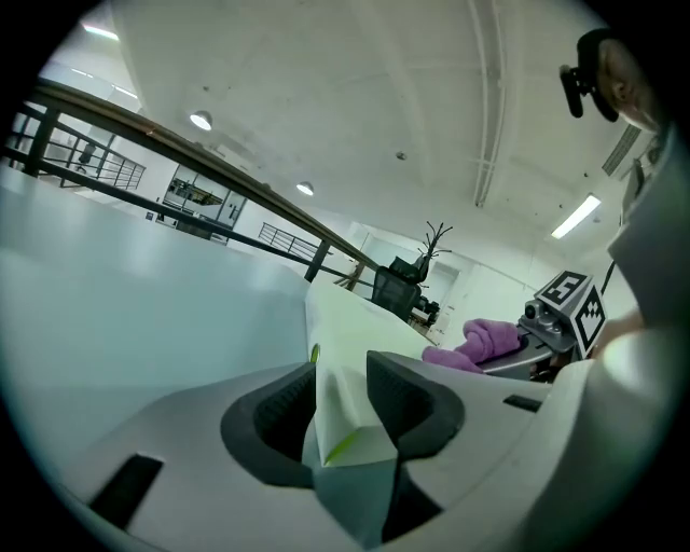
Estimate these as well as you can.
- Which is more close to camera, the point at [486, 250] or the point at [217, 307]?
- The point at [217, 307].
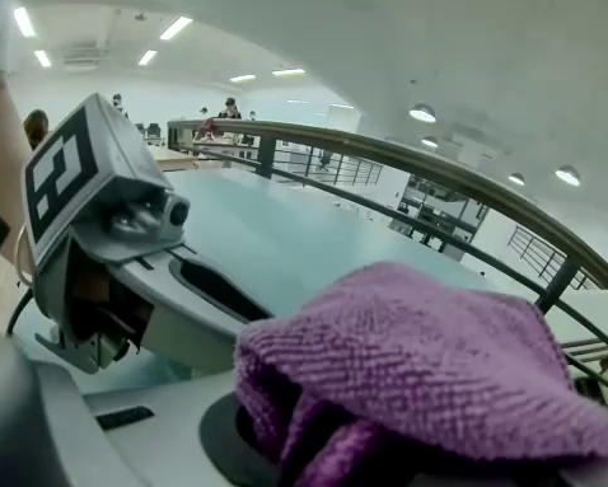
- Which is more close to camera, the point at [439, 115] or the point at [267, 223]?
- The point at [267, 223].
